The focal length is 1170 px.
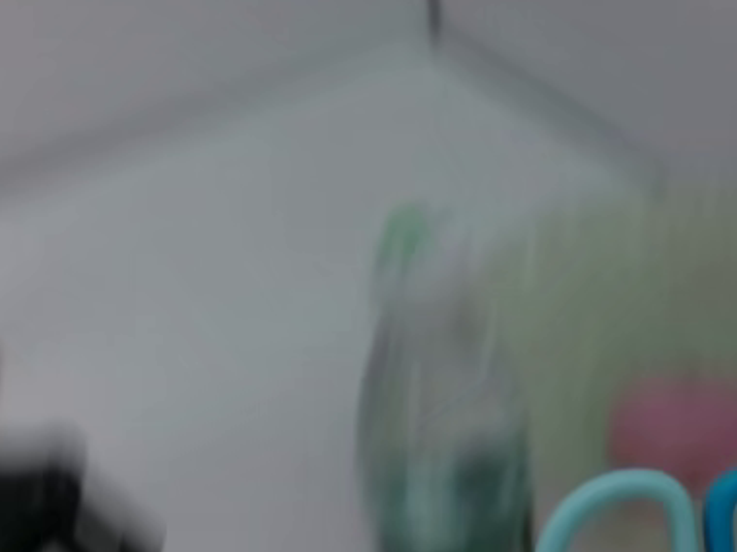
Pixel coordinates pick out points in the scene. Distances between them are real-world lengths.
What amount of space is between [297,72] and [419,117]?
0.361ft

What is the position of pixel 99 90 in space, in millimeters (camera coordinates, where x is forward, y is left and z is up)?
(895, 202, 141)

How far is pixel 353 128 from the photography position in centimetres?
99.6

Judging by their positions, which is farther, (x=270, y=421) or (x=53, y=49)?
(x=53, y=49)

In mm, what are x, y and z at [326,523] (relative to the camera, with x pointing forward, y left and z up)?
(598, 21, -124)

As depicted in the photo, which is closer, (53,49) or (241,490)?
(241,490)

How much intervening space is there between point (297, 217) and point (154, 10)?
188 millimetres

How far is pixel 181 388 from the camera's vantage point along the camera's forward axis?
0.726m

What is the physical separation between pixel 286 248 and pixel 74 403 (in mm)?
195

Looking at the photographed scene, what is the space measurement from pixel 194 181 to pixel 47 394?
26.3 cm

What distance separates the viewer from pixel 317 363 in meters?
0.722

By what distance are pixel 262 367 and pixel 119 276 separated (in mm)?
185

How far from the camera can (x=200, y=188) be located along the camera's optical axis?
0.940m

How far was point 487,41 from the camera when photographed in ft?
3.132

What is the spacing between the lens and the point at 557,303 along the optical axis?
649 mm

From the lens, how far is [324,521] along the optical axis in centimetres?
59.9

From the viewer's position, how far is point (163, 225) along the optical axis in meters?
0.908

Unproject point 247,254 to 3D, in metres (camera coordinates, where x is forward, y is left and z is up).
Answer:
(0.853, 0.087, 0.016)

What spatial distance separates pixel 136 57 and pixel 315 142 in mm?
167

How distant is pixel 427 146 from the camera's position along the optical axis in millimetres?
959

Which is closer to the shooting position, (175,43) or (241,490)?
(241,490)
